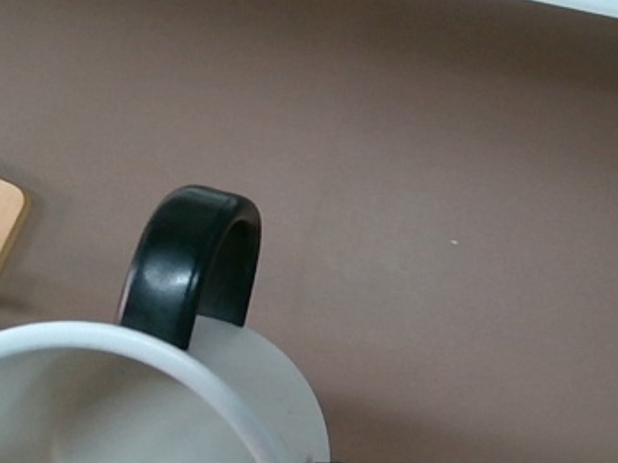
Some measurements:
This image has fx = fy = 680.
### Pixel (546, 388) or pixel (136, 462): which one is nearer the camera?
Pixel (136, 462) is closer to the camera.

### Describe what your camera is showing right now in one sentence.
A white mug with a black handle is partly in view on a plain brown surface, with the corner of a light tan object at the left edge and a sliver of something white at the top right.

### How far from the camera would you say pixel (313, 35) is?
Somewhere near 20.7 inches.

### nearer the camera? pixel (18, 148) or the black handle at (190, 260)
Should be the black handle at (190, 260).

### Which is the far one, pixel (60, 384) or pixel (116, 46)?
That's pixel (116, 46).

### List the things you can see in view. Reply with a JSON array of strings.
["white mug with a black handle", "light tan object with a rounded corner", "brown surface", "white edge of something"]

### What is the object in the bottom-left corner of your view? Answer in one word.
Mug

